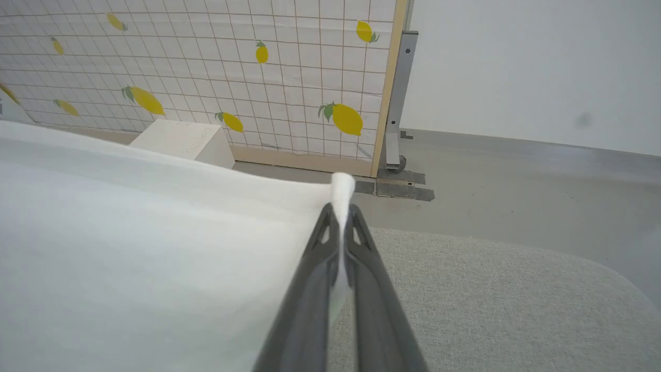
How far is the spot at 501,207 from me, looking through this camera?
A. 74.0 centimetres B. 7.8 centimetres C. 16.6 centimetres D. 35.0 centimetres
A
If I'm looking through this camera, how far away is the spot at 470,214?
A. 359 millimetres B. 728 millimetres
B
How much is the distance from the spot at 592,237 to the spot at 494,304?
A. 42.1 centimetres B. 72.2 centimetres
B
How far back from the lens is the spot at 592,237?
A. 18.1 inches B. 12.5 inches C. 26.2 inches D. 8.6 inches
C
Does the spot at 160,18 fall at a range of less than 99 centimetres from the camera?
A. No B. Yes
B
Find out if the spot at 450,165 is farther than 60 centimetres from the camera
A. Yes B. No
A
